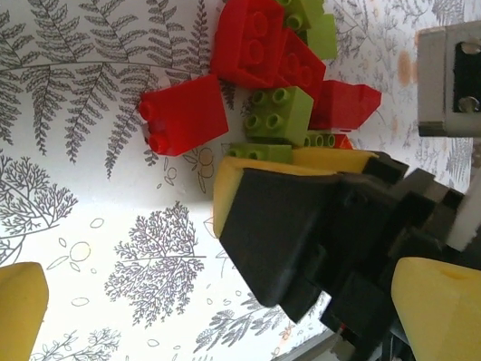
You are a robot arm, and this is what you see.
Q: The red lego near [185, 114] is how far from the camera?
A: 16.9 cm.
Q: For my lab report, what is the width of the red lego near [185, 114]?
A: 4.1 cm.
